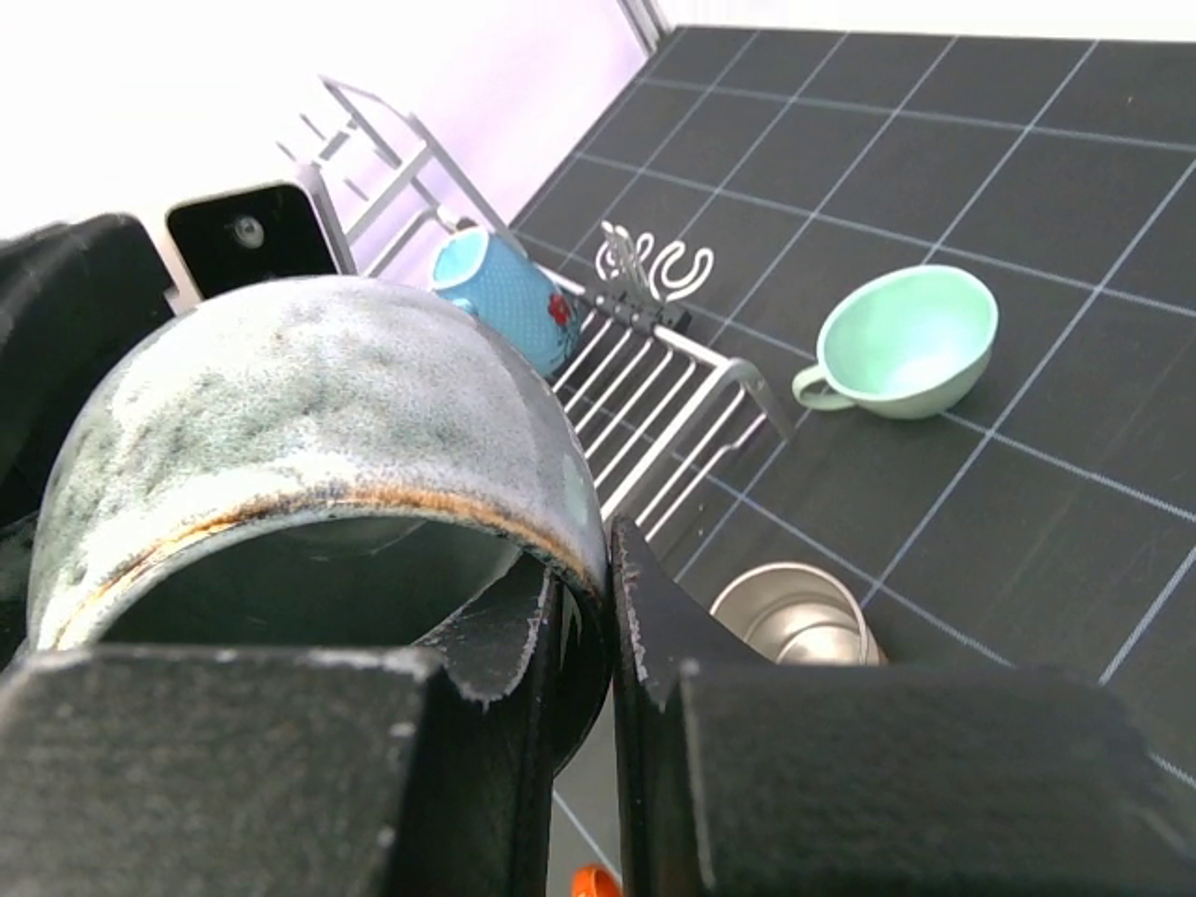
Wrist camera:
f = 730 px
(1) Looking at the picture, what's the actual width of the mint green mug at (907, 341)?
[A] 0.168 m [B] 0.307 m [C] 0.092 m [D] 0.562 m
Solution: C
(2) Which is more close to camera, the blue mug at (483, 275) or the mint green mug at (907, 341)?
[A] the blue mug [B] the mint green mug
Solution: B
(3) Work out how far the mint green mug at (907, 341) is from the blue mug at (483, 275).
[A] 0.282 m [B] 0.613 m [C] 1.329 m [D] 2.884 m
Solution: A
